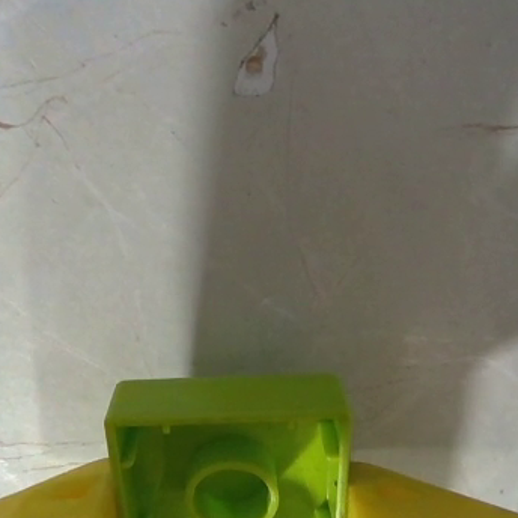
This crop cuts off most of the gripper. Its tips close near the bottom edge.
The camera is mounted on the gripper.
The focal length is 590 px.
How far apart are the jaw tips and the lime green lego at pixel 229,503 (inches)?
0.3 in

